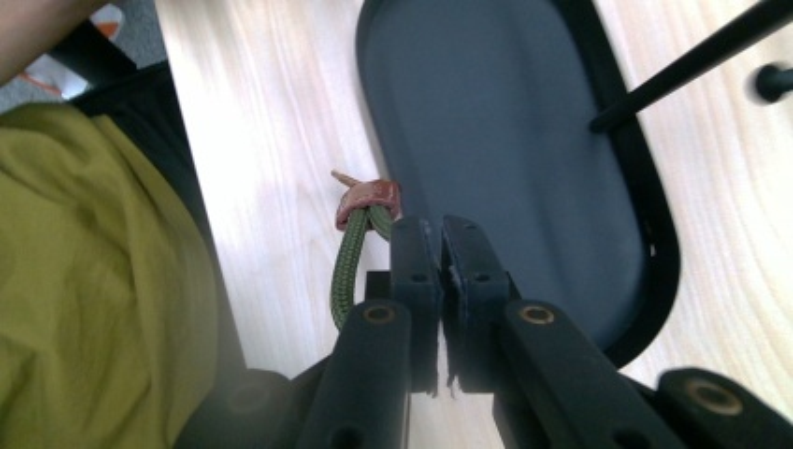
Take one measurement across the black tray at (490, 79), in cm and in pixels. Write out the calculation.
True size ≈ 15.4 cm
Opposite edges: (408, 213), (641, 130)
Apparent size = √((641 - 408)² + (213 - 130)²) = 247 px
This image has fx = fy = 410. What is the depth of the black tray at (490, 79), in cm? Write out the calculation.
Depth = focal length × true size / apparent size = 410 × 15.4 / 247 = 25.6 cm
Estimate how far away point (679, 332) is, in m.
0.270
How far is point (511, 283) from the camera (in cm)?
8.4
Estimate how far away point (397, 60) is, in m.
0.283
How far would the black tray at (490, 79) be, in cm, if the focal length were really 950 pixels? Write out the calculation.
Depth = focal length × true size / apparent size = 950 × 15.4 / 247 = 59.2 cm
